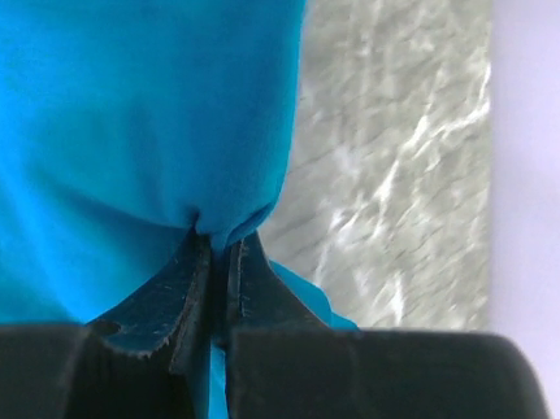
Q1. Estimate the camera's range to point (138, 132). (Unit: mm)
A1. 155 mm.

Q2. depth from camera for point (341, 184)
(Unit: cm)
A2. 21.0 cm.

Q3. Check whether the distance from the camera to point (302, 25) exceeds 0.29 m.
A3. Nope.

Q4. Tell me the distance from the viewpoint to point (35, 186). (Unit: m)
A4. 0.147 m.

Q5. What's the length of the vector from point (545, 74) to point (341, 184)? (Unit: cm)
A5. 10.9 cm.

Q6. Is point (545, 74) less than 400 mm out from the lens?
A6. Yep.

